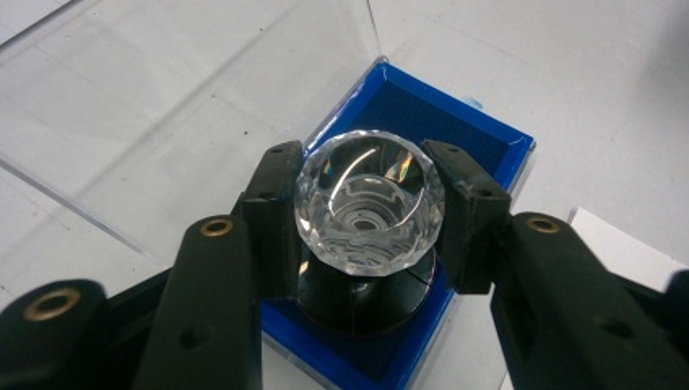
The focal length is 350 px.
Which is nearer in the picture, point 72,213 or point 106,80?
point 72,213

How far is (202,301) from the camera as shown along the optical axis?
58 mm

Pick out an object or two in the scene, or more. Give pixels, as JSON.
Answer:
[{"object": "clear faceted knob", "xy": [369, 202]}]

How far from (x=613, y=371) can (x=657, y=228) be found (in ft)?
0.523

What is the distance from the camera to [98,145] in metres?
0.170

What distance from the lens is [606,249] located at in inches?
6.16

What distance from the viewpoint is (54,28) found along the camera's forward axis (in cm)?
20.1

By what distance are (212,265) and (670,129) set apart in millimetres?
237

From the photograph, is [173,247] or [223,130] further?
[223,130]

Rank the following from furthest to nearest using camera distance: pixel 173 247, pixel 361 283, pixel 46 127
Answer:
1. pixel 46 127
2. pixel 173 247
3. pixel 361 283

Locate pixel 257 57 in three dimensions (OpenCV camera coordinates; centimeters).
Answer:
(-4.9, -7.7, 19.7)

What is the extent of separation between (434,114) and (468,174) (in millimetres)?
85

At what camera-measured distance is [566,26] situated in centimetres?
21.7

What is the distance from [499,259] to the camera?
3.23 inches

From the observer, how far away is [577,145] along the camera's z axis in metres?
0.180

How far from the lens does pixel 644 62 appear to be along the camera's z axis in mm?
206

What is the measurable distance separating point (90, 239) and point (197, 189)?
4.8 cm

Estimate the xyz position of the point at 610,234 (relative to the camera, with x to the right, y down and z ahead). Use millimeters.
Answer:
(121, 18, 159)
